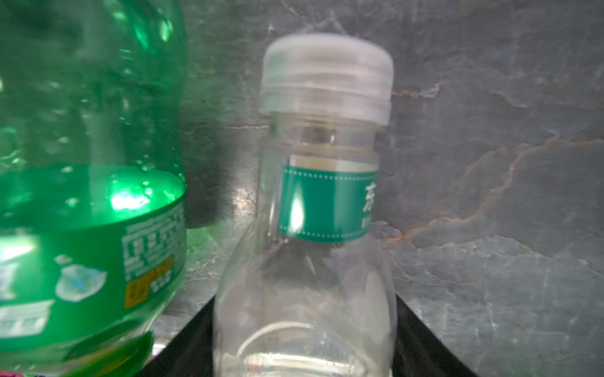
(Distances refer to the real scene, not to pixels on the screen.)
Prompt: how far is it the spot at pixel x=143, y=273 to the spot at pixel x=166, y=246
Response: roughly 10mm

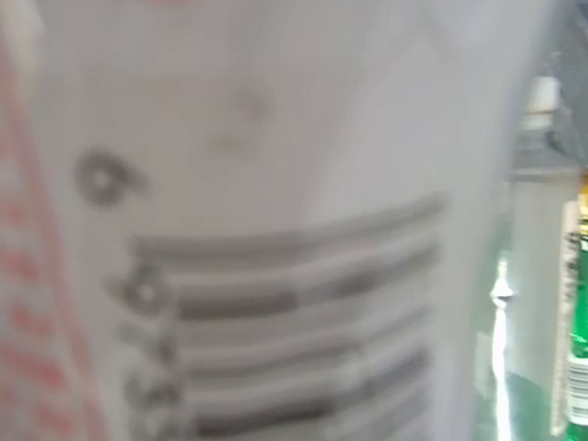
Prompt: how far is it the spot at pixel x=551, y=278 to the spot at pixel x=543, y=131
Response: roughly 50mm

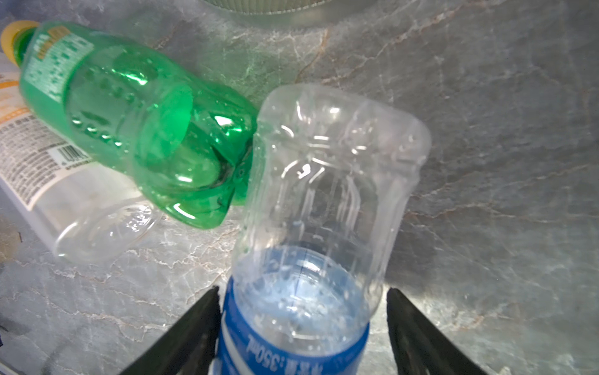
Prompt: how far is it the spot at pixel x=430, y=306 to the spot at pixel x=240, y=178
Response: roughly 117mm

